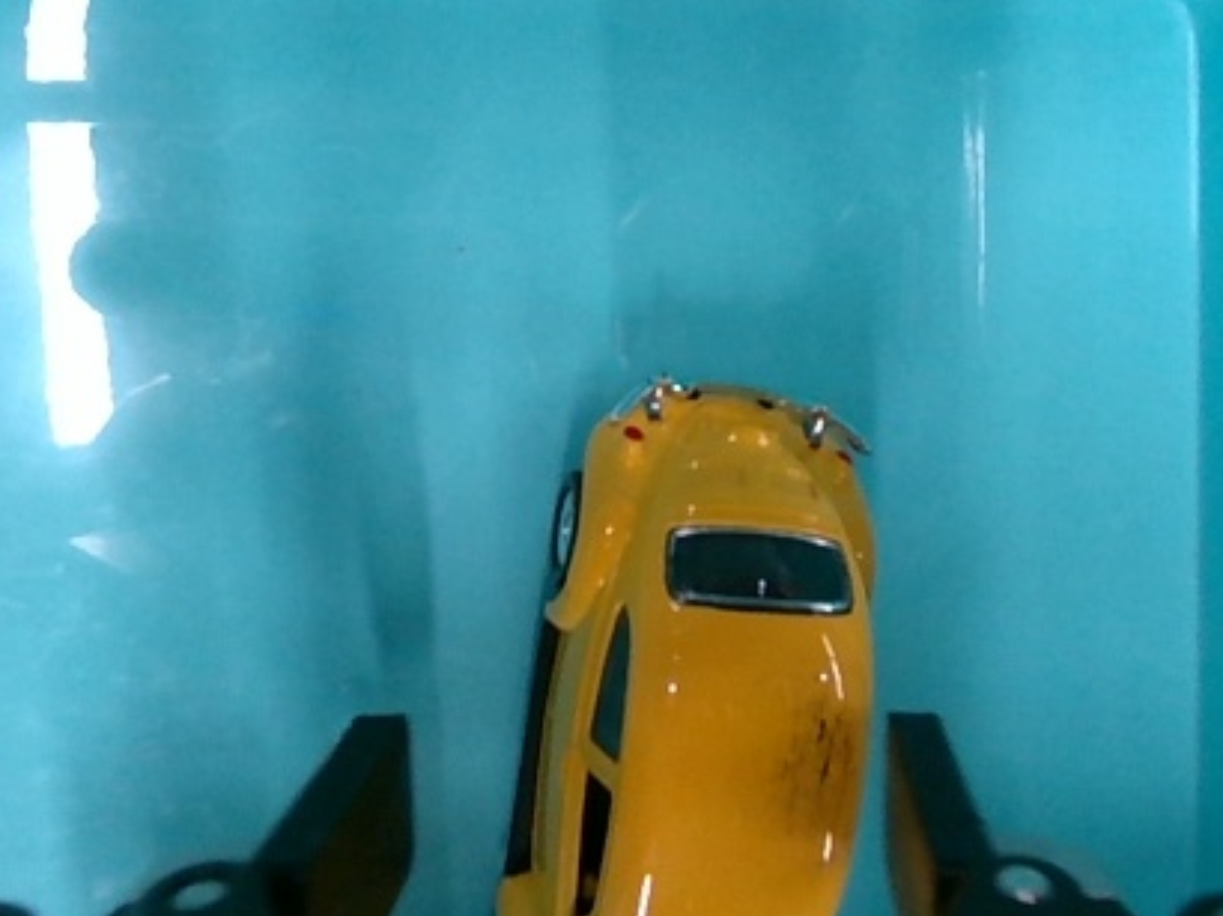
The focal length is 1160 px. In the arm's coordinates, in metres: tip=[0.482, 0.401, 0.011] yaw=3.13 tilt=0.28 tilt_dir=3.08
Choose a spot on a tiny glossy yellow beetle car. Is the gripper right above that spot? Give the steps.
Tiny glossy yellow beetle car: pixel (705, 747)
Spot straight below the gripper: (646, 763)
Error right in the picture: about 0.003 m
Error up in the picture: about 0.012 m
Picture right, in the arm's axes = (cos(yaw), sin(yaw)) = (cos(3.13), sin(3.13)) = (-1.000, 0.012)
Picture up, in the arm's axes = (-sin(yaw), cos(yaw)) = (-0.012, -1.000)
Move = error right * picture right + error up * picture up = 0.003 * (-1.000, 0.012) + 0.012 * (-0.012, -1.000) = (-0.003, -0.012) m
Goal = tip + move = (0.482, 0.401) + (-0.003, -0.012) = (0.479, 0.389) m
Distance to move = sqrt((-0.003)^2 + (-0.012)^2) = 0.012 m
Lined up (within 0.02 m)? 0.012 < 0.02, so yes
